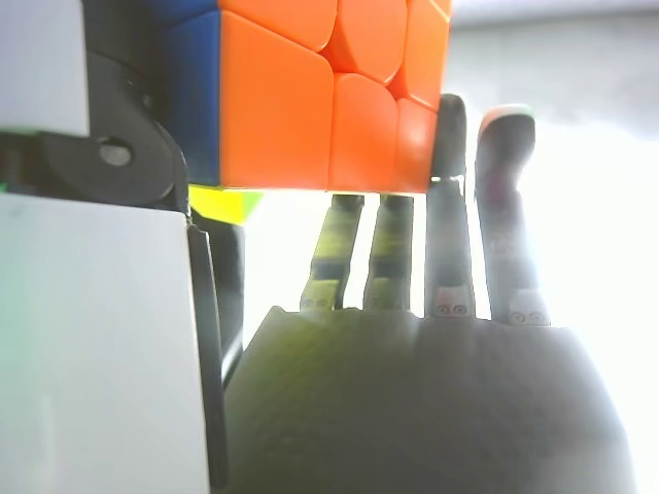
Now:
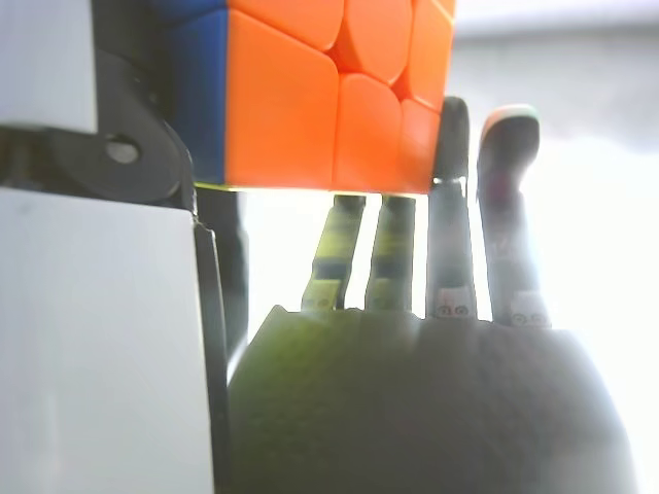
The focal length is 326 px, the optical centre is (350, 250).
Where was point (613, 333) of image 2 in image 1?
[613, 326]
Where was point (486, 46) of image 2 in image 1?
[487, 33]
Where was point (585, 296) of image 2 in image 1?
[585, 288]
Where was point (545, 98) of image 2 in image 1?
[546, 85]
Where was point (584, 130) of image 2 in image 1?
[585, 118]
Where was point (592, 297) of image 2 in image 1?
[592, 289]
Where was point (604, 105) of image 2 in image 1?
[606, 93]
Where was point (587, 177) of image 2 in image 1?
[588, 166]
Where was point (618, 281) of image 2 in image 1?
[618, 272]
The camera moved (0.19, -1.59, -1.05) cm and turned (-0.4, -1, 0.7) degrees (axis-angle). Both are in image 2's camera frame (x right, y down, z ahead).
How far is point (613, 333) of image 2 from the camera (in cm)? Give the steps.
Same point in image 1: (613, 326)
Lens distortion: too large to triangulate
Estimated depth ~ 35.4 cm
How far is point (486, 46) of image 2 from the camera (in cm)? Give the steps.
Same point in image 1: (487, 33)
Lens distortion: too large to triangulate
Estimated depth ~ 35.8 cm
